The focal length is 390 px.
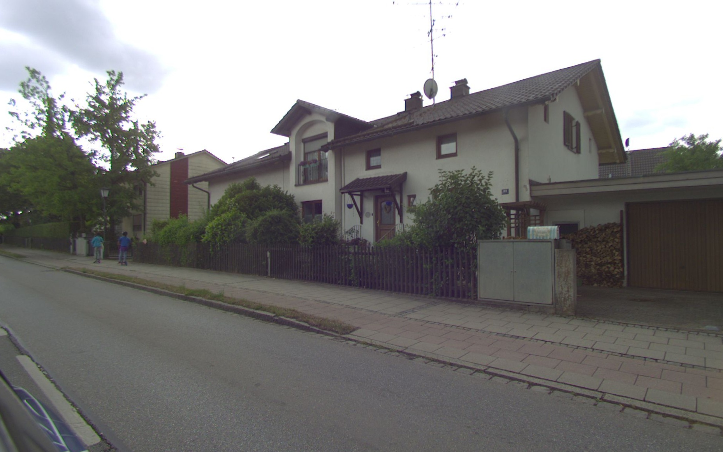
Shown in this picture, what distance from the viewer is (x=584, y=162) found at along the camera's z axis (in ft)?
51.7

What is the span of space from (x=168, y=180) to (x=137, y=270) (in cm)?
1881

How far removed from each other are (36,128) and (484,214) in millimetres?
34972

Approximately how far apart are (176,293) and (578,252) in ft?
28.0

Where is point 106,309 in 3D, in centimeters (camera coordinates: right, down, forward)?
(-506, 161, 763)

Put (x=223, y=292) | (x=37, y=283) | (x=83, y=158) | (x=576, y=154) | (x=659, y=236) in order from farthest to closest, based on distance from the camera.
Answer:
(x=83, y=158)
(x=576, y=154)
(x=37, y=283)
(x=659, y=236)
(x=223, y=292)

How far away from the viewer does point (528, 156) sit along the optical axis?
11.2 m

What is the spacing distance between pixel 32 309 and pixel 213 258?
22.1 feet

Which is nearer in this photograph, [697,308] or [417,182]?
[697,308]

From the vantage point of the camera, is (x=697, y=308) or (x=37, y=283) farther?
(x=37, y=283)

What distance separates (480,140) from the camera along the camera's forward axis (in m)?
12.1

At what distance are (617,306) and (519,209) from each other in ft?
12.3

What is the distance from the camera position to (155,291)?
9.82m

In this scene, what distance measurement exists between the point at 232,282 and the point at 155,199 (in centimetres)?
2423

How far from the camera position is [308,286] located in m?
10.1

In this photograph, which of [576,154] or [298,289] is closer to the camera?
[298,289]

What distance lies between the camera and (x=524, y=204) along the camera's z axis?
968 cm

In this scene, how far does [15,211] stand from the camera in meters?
45.6

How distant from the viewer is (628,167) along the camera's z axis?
127 feet

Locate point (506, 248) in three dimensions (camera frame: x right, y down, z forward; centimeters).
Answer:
(267, 40, 719)

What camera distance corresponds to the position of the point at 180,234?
16139 millimetres

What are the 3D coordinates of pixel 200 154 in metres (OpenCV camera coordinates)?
(-14.12, -6.12, 33.95)

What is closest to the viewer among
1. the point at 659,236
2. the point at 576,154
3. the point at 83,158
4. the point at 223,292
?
the point at 223,292
